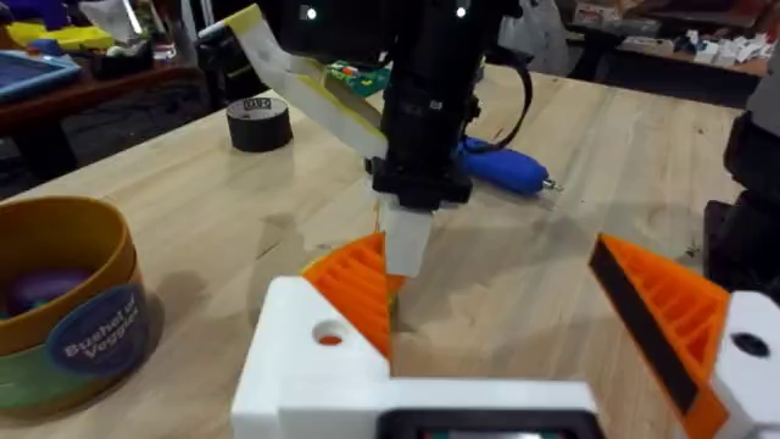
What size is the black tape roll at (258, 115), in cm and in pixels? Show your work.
Real size ≈ 8.1 cm
Edge pixels: (230, 129), (289, 119)
Size in the image = sqrt((289 - 230)^2 + (129 - 119)^2) = 60 px
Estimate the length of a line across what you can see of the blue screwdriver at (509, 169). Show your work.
Real size ≈ 4.6 cm
Edge pixels: (502, 188), (516, 151)
Size in the image = sqrt((516 - 502)^2 + (188 - 151)^2) = 40 px
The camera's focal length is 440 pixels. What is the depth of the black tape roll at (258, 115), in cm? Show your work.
Depth = focal length * real size / size in the image = 440 * 8.1 / 60 = 59.4 cm
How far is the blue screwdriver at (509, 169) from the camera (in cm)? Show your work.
Depth = focal length * real size / size in the image = 440 * 4.6 / 40 = 50.6 cm
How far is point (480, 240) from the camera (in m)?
0.468
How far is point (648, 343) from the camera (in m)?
0.162
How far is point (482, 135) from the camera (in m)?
0.677
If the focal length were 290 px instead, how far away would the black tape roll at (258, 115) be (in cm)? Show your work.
Depth = focal length * real size / size in the image = 290 * 8.1 / 60 = 39.1 cm
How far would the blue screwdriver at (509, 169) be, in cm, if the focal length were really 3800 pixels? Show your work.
Depth = focal length * real size / size in the image = 3800 * 4.6 / 40 = 437.0 cm
